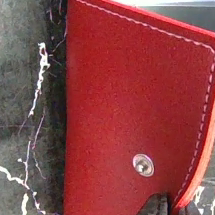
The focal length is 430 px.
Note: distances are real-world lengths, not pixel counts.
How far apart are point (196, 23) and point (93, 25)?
0.216ft

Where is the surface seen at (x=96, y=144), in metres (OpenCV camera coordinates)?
(-0.003, 0.014, 0.160)

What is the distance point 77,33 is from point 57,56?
18mm

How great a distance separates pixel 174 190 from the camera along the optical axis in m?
0.137

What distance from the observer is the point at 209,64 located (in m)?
0.114

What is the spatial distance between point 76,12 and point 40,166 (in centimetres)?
6.5

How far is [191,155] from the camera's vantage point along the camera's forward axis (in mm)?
128

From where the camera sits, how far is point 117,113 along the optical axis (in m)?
0.147

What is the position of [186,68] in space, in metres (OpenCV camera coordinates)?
(0.022, -0.011, 0.120)

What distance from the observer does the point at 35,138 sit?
17.3cm

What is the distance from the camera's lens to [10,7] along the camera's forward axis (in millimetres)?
149

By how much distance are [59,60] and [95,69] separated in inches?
0.91

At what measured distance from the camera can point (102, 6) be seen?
139mm

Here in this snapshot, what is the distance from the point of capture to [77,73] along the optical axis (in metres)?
0.158

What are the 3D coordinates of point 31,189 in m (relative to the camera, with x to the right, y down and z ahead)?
(-0.030, 0.034, 0.181)

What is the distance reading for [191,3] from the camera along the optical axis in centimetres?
18.7

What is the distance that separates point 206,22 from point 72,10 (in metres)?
0.072
